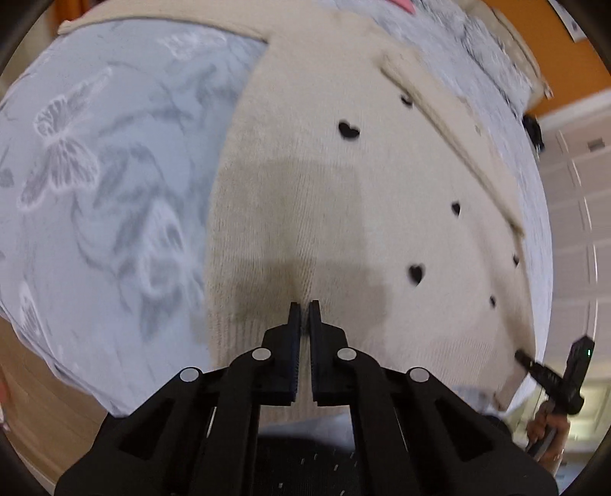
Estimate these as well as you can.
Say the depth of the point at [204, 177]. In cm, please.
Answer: It's about 13.7 centimetres away.
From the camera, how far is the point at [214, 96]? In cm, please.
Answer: It's about 14.5 centimetres away.
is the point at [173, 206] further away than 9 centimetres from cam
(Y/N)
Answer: Y.
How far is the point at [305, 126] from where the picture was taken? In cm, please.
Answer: About 16.4 centimetres.
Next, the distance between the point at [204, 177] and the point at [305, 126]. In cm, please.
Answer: I get 8.5 centimetres.
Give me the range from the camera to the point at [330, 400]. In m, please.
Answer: The depth is 0.065 metres.
